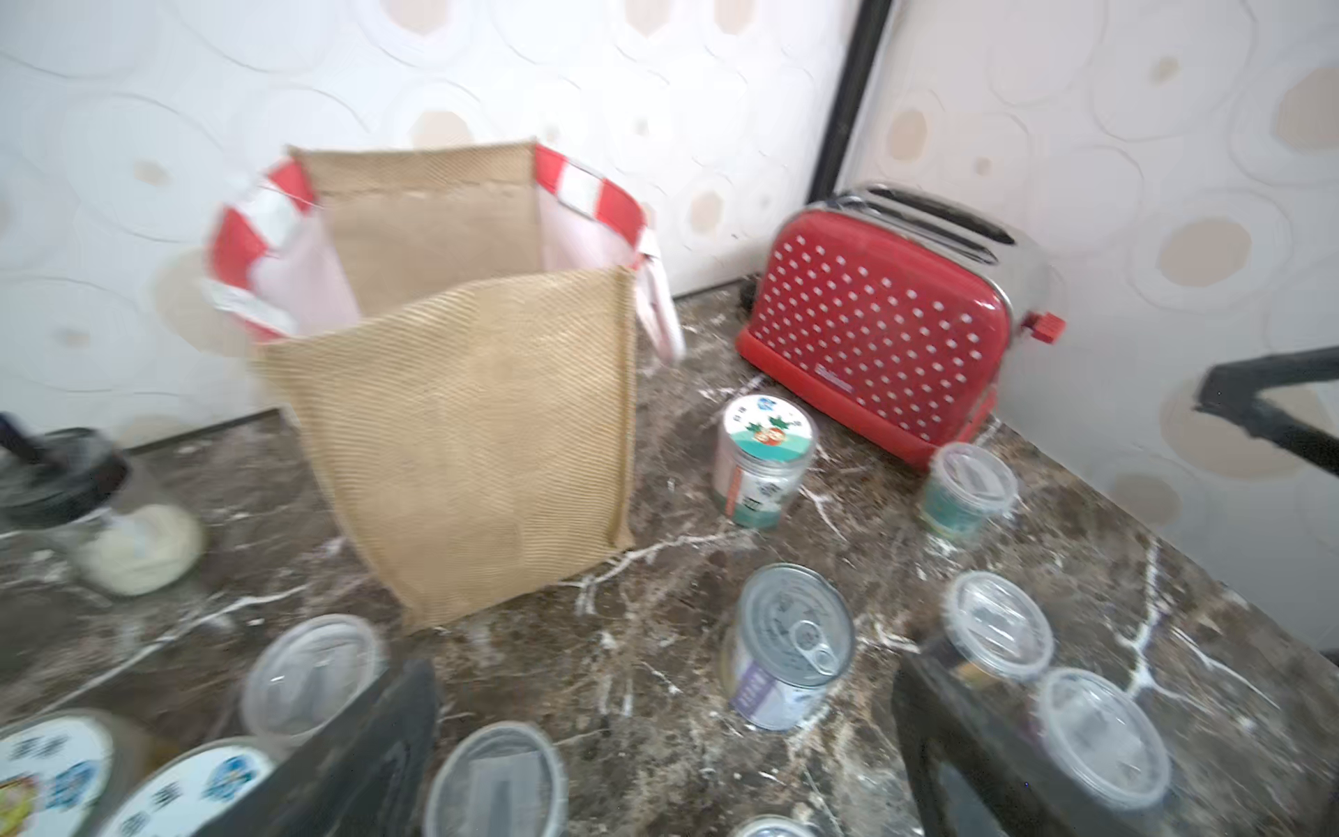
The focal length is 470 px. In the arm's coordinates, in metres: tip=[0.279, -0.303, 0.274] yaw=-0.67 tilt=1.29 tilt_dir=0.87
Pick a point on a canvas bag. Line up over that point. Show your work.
Canvas bag: pixel (453, 364)
Spot straight below the gripper: below the picture
Offset right in the picture ≈ -0.107 m
Offset up in the picture ≈ 0.166 m
Picture right, in the arm's axes = (cos(yaw), sin(yaw)) = (cos(-0.67), sin(-0.67)) = (0.784, -0.621)
Picture up, in the arm's axes = (-sin(yaw), cos(yaw)) = (0.621, 0.784)
Move = offset right × picture right + offset up × picture up = -0.107 × (0.784, -0.621) + 0.166 × (0.621, 0.784) = (0.019, 0.197) m
New position = tip + move = (0.279, -0.303) + (0.019, 0.197) = (0.298, -0.106) m
Distance to move = √(0.019² + 0.197²) = 0.198 m
Lined up to begin with (within 0.02 m)? 0.198 ≥ 0.02, so no
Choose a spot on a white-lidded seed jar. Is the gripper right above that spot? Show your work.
White-lidded seed jar: pixel (769, 434)
Spot straight below the gripper: below the picture
Offset right in the picture ≈ 0.106 m
Offset up in the picture ≈ 0.248 m
Picture right, in the arm's axes = (cos(yaw), sin(yaw)) = (cos(-0.67), sin(-0.67)) = (0.784, -0.621)
Picture up, in the arm's axes = (-sin(yaw), cos(yaw)) = (0.621, 0.784)
Move = offset right × picture right + offset up × picture up = 0.106 × (0.784, -0.621) + 0.248 × (0.621, 0.784) = (0.237, 0.129) m
New position = tip + move = (0.279, -0.303) + (0.237, 0.129) = (0.516, -0.174) m
Distance to move = √(0.237² + 0.129²) = 0.270 m
Lined up (within 0.02 m)? 0.270 ≥ 0.02, so no
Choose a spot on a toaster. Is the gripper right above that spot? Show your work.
Toaster: pixel (899, 294)
Spot straight below the gripper: below the picture
Offset right in the picture ≈ 0.225 m
Offset up in the picture ≈ 0.348 m
Picture right, in the arm's axes = (cos(yaw), sin(yaw)) = (cos(-0.67), sin(-0.67)) = (0.784, -0.621)
Picture up, in the arm's axes = (-sin(yaw), cos(yaw)) = (0.621, 0.784)
Move = offset right × picture right + offset up × picture up = 0.225 × (0.784, -0.621) + 0.348 × (0.621, 0.784) = (0.393, 0.133) m
New position = tip + move = (0.279, -0.303) + (0.393, 0.133) = (0.672, -0.170) m
Distance to move = √(0.393² + 0.133²) = 0.415 m
Lined up (within 0.02 m)? 0.415 ≥ 0.02, so no
